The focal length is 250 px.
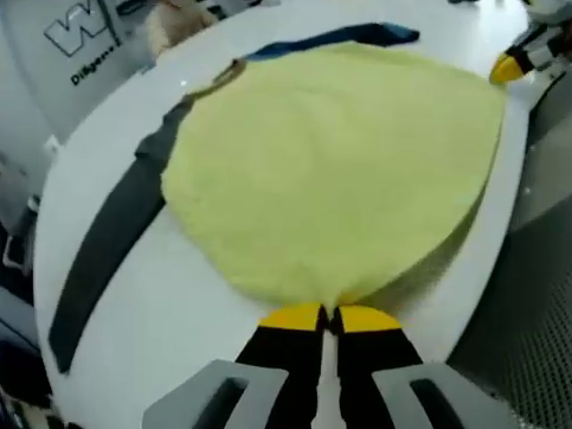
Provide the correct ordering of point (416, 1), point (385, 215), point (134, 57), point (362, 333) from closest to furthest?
point (362, 333)
point (385, 215)
point (416, 1)
point (134, 57)

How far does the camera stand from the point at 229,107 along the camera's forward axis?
31.3cm

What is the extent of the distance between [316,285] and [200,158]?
0.618 feet

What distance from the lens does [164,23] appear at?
89.1cm

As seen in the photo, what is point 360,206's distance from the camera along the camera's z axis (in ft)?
0.583

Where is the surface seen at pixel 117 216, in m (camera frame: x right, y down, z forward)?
(-0.217, 0.007, 0.271)

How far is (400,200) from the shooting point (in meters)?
0.170

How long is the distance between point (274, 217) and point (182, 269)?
0.307 ft

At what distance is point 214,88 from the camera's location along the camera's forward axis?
14.39 inches

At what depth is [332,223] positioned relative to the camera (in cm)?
17.8

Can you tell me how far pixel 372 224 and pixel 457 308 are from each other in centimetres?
8.3

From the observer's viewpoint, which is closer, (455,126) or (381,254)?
(381,254)

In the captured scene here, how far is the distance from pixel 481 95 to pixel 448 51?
14.8cm

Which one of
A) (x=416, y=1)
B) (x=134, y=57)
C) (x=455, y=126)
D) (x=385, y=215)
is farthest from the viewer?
(x=134, y=57)

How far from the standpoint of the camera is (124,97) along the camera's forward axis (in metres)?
0.600

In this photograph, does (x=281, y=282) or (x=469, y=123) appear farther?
(x=469, y=123)

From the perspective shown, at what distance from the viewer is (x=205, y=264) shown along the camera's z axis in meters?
0.198

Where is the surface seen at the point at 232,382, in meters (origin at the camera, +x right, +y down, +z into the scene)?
(-0.017, 0.049, 0.061)

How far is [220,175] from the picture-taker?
0.236m

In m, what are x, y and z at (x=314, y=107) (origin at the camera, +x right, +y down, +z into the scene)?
(0.029, -0.117, 0.258)

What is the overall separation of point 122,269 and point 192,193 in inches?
4.66

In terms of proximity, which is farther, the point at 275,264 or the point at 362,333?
the point at 275,264

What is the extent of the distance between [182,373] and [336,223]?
168 mm
